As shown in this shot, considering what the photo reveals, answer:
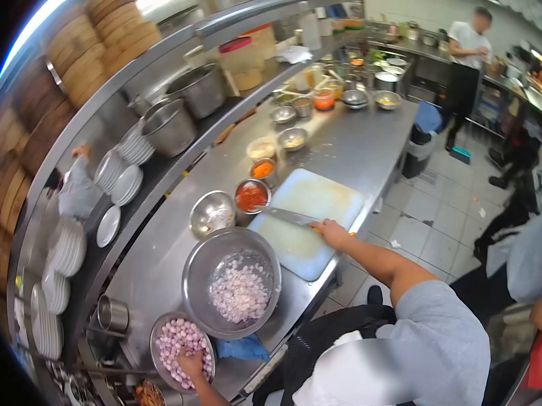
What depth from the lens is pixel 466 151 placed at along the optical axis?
1354mm

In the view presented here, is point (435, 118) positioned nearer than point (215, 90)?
No

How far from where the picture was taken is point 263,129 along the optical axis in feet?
4.01

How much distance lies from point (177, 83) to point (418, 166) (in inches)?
74.44

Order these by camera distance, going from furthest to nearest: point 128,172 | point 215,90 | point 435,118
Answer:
1. point 435,118
2. point 215,90
3. point 128,172

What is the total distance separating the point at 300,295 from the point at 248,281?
19.1 cm

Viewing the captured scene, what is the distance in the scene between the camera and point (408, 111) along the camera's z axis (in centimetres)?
99.1

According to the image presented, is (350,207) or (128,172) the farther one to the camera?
(350,207)

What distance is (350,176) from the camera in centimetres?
84.2

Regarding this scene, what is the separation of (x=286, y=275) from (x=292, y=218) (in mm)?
214

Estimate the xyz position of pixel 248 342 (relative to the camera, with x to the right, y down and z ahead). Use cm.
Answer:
(-9.2, 48.0, 60.3)

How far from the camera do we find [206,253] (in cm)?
74.6

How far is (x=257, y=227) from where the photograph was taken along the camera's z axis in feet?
2.65

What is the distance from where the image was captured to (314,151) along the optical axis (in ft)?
3.16

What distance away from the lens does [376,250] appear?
1.460 feet

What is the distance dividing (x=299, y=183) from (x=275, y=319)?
1.756 feet

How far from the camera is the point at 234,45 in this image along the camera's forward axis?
0.45 metres

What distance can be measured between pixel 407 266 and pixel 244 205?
2.222ft

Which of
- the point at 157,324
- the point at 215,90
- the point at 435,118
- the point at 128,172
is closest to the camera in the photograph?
the point at 128,172

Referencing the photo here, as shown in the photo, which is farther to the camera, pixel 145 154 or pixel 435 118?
pixel 435 118

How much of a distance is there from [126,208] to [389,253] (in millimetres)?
624

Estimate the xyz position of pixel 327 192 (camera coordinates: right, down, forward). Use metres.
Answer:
(0.213, -0.038, 0.766)

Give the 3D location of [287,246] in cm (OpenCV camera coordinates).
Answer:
(5.8, 15.6, 73.7)
